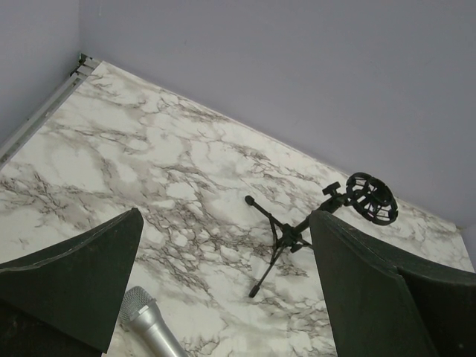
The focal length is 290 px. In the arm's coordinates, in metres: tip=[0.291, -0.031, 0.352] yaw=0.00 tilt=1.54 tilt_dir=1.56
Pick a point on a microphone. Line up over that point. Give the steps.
Microphone: pixel (139, 312)
Where the gripper would land: (133, 329)
Gap right in the picture ≈ 0.001 m
Gap up in the picture ≈ 0.017 m
Picture right, in the arm's axes = (cos(yaw), sin(yaw)) = (cos(0.00), sin(0.00)) = (1.000, 0.000)
Picture up, in the arm's axes = (-sin(yaw), cos(yaw)) = (0.000, 1.000)
Move = gap right × picture right + gap up × picture up = 0.001 × (1.000, 0.000) + 0.017 × (0.000, 1.000) = (0.001, 0.017) m
Target = tip + move = (0.291, -0.031) + (0.001, 0.017) = (0.292, -0.014) m
Distance to move = √(0.001² + 0.017²) = 0.017 m
Lined up before the move (within 0.02 m)? 0.017 < 0.02, so yes
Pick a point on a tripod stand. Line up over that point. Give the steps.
Tripod stand: pixel (367, 193)
Where the gripper would land: (133, 329)
Gap right in the picture ≈ 0.299 m
Gap up in the picture ≈ 0.196 m
Picture right, in the arm's axes = (cos(yaw), sin(yaw)) = (cos(0.00), sin(0.00)) = (1.000, 0.000)
Picture up, in the arm's axes = (-sin(yaw), cos(yaw)) = (0.000, 1.000)
Move = gap right × picture right + gap up × picture up = 0.299 × (1.000, 0.000) + 0.196 × (0.000, 1.000) = (0.299, 0.196) m
Target = tip + move = (0.291, -0.031) + (0.299, 0.196) = (0.590, 0.165) m
Distance to move = √(0.299² + 0.196²) = 0.358 m
Lined up before the move (within 0.02 m)? 0.358 ≥ 0.02, so no
